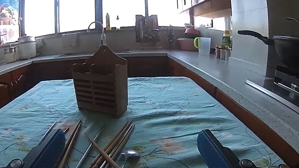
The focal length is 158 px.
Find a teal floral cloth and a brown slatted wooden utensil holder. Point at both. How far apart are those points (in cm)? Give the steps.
Teal floral cloth: at (178, 113), depth ≈ 41.2 cm
Brown slatted wooden utensil holder: at (101, 85), depth ≈ 40.3 cm
Offset across the image ≈ 22.1 cm
Depth offset = 41.2 - 40.3 = 0.9 cm
Straight-line distance = sqrt(offset across the image^2 + depth offset^2) = sqrt(22.1^2 + 0.9^2) = 22.1 cm
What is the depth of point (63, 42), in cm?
193.9
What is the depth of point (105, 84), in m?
0.398
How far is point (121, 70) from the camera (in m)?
0.406
